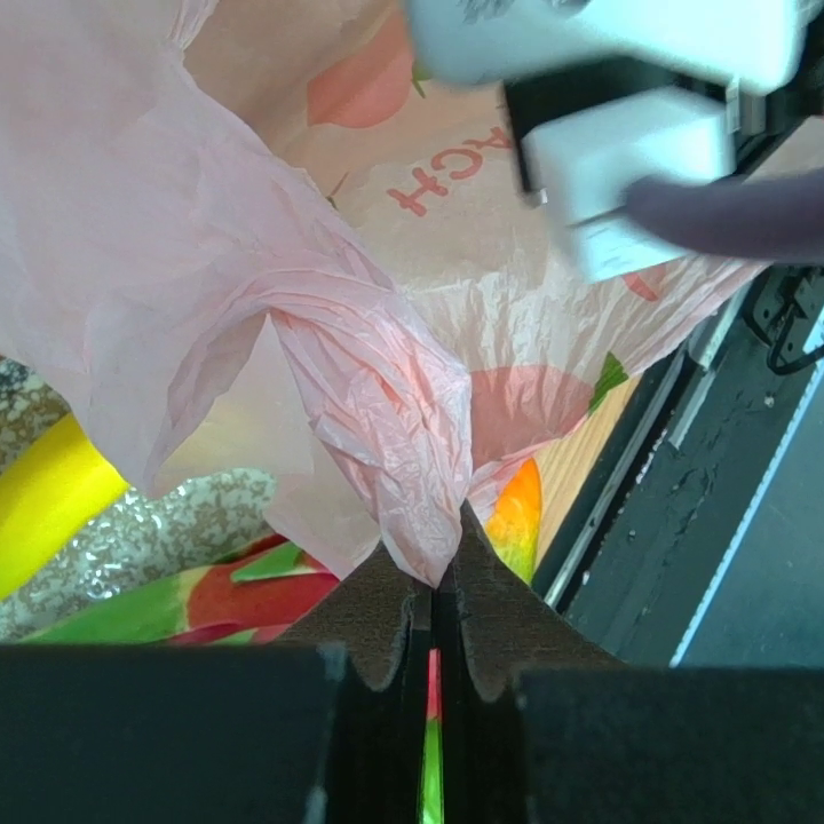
The sideways direction that takes the gripper away from the plate at <163, 536> is right.
Keeping the gripper fixed, to line up with it the yellow fruit at <56, 488> would have to be pushed in this view to the right.
